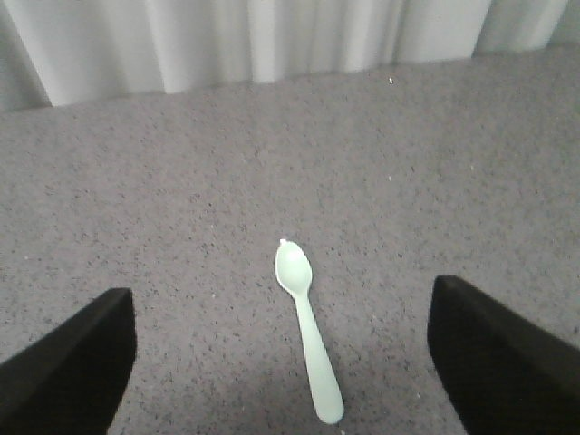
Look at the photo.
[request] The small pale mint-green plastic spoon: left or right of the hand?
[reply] right
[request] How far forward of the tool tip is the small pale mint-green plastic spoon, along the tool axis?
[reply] about 0.265 m
